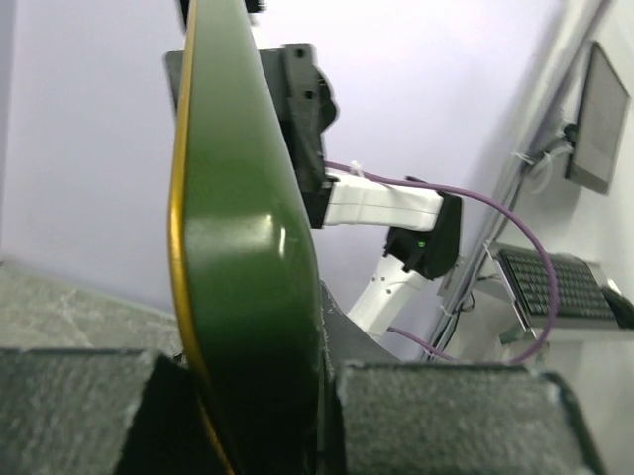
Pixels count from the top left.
Q: please estimate depth for the spot at pixel (x=118, y=28)
In millimetres, please.
A: 735
Q: Give me the range from the camera to the spot at pixel (x=26, y=320). In millimetres, please.
A: 694
Q: Compared with the spot at pixel (x=600, y=440), is the spot at pixel (x=340, y=274) closer to the camera? (yes/no)
A: yes
Q: Quick sanity check: the spot at pixel (x=143, y=107) more than 2000 millimetres out from the camera? (yes/no)
A: no
Q: what's the real distance the spot at pixel (x=600, y=440) to the spot at pixel (x=118, y=28)
In millimetres, please.
A: 1553
Q: depth of the spot at pixel (x=467, y=57)
In millimetres, please.
A: 748
Q: How long would a straight line from the spot at pixel (x=143, y=107) to the spot at pixel (x=340, y=274) be in millimetres?
A: 539
Q: depth from camera for the spot at pixel (x=80, y=220)
In millimetres, please.
A: 850
